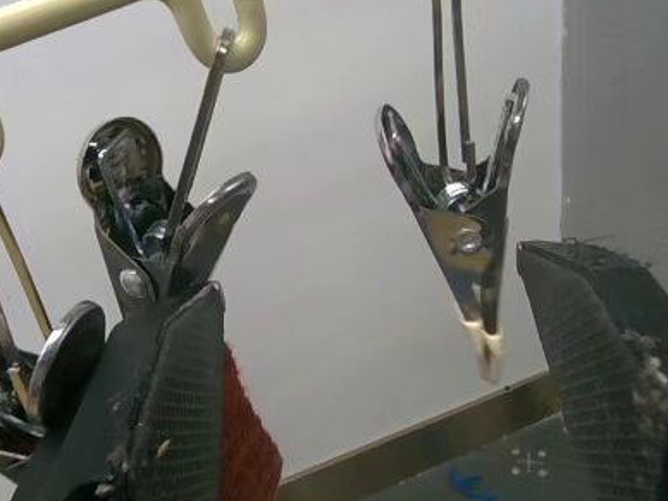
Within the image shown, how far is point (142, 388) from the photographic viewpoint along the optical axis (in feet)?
0.24

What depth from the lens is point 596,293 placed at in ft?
0.26

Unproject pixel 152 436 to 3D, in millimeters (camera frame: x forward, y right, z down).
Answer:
(70, -19, 19)

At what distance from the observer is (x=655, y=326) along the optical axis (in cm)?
7.3

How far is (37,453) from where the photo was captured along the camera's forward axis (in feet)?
0.23

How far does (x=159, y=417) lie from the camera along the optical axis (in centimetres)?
7.3

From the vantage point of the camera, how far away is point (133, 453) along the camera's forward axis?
0.217 feet

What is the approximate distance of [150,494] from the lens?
6.8 centimetres

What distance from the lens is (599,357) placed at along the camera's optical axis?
7.8cm

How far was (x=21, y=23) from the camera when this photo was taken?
0.13 meters

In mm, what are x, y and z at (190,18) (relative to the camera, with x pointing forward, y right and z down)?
(149, -32, -51)

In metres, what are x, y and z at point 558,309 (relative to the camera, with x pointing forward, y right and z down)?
(0.094, 0.031, 0.008)
